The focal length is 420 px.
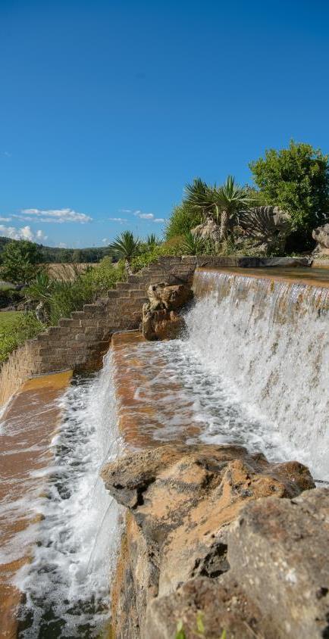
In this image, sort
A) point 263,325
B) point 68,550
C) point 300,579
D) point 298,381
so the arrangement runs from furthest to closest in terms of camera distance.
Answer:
1. point 263,325
2. point 298,381
3. point 68,550
4. point 300,579

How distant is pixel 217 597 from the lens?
1262 millimetres

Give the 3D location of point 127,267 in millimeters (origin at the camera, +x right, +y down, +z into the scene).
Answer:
(-1109, -1566, 12703)

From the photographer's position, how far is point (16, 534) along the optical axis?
3.62 m

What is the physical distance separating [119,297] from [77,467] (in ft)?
17.8

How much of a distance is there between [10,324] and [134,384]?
10101mm

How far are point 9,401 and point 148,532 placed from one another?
6.43 m

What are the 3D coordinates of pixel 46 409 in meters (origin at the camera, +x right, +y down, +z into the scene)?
(-1.89, 1.44, 6.77)

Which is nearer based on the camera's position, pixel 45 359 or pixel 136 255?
pixel 45 359

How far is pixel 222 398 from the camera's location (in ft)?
18.1

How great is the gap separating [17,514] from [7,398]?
6261 millimetres

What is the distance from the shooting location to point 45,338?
9227 mm

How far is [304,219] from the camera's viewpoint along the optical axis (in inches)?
673

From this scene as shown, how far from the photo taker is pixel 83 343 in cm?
948

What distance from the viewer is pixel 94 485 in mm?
4270

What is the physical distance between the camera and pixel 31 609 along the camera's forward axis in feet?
9.37

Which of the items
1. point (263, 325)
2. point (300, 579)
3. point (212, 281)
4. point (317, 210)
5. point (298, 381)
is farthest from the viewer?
point (317, 210)

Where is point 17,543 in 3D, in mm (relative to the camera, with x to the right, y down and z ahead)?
(-1220, 1870, 3504)

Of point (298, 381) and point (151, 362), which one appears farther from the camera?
point (151, 362)

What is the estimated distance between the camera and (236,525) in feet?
4.59

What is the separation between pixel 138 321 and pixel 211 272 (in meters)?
2.24

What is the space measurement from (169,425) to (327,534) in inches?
126

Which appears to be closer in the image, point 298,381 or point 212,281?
point 298,381
